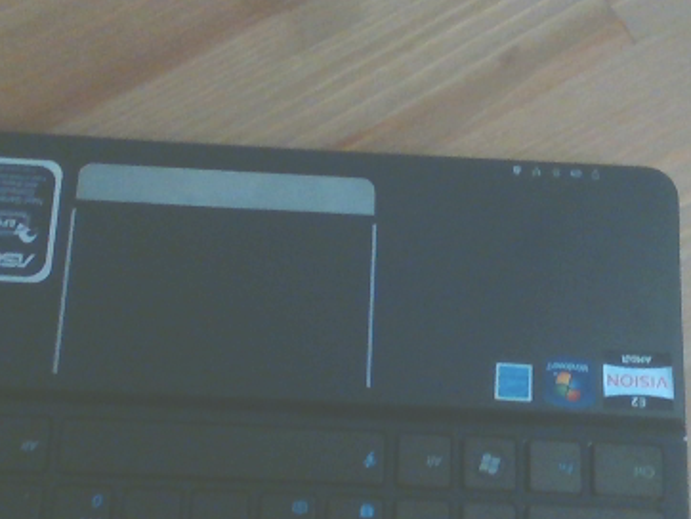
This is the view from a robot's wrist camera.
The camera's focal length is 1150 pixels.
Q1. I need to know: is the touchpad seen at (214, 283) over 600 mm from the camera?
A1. no

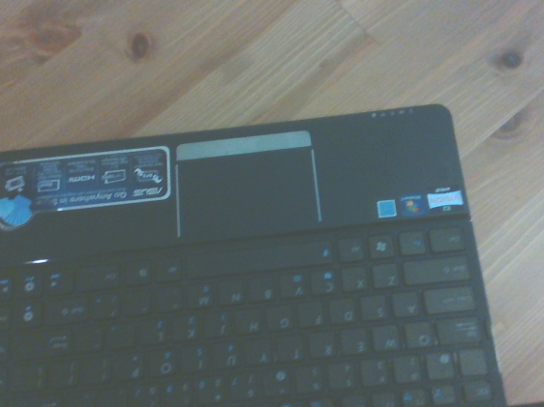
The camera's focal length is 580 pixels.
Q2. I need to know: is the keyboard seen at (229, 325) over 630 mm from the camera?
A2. no

